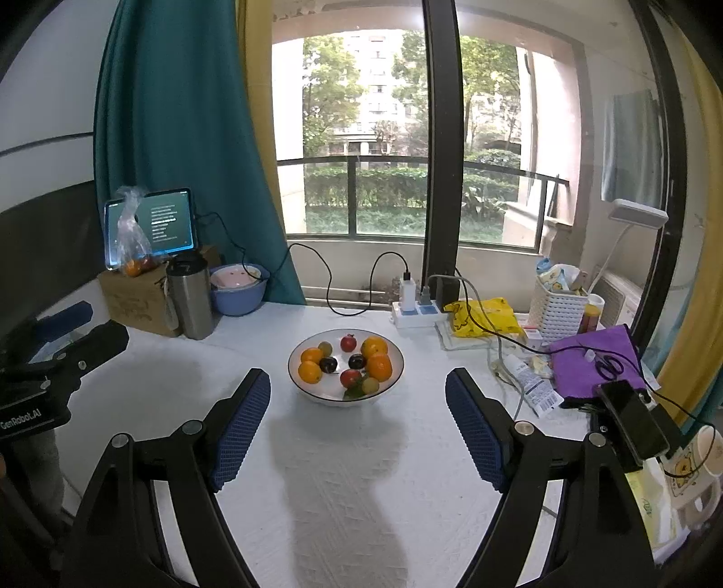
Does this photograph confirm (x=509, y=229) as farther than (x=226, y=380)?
Yes

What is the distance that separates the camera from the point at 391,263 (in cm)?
205.6

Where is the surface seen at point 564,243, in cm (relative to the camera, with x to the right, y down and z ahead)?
(160.6, -40.5, 170.3)

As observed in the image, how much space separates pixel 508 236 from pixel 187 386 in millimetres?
2345

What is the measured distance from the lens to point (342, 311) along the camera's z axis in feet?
2.050

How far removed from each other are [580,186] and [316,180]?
206.9cm

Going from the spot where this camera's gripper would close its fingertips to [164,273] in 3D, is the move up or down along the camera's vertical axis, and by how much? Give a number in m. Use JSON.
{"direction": "up", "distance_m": 0.082}

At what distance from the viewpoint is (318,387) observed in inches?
15.61

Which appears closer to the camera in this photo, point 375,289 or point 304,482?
point 304,482

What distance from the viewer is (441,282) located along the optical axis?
1.798 ft

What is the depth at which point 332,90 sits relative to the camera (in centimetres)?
161.4

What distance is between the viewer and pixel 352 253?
2.073 metres

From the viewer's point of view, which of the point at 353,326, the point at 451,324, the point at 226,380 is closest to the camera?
the point at 226,380

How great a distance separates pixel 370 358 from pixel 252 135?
0.444 meters

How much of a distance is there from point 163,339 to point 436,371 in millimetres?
548

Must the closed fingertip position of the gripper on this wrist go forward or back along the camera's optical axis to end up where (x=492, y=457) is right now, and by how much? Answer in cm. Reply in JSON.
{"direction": "back", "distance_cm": 6.1}

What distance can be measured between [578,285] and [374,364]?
42.3 cm

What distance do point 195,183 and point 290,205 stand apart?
5.202 feet

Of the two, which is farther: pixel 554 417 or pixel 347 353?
pixel 347 353

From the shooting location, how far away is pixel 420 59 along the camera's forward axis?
4.627 feet

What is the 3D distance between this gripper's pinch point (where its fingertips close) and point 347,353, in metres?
0.352

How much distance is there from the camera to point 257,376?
0.106 meters

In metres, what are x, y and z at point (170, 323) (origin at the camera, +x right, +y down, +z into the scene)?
(-0.381, 0.058, 0.471)

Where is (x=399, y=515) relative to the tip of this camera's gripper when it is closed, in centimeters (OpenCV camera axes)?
(4.2, 19.3, 9.1)

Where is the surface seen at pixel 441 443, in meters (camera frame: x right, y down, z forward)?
(0.106, 0.186, 0.305)

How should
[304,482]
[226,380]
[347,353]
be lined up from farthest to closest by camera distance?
1. [347,353]
2. [226,380]
3. [304,482]

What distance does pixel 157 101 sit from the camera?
419mm
